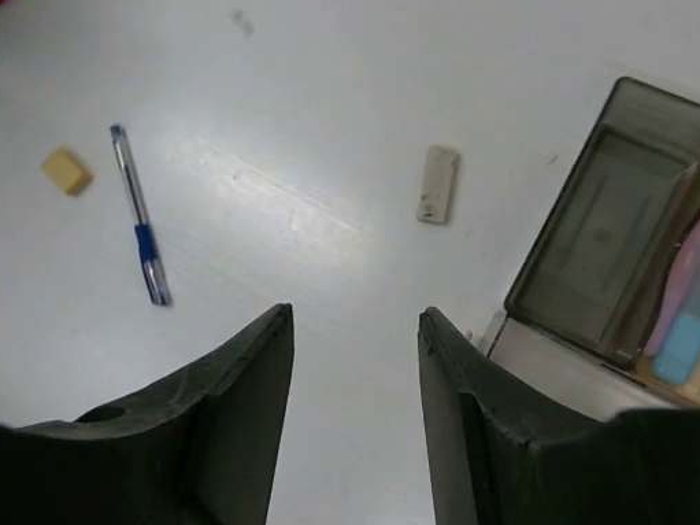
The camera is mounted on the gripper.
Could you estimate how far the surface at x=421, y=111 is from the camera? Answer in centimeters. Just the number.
39.3

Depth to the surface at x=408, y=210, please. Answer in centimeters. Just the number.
39.0

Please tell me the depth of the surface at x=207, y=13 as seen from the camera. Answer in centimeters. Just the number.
42.8

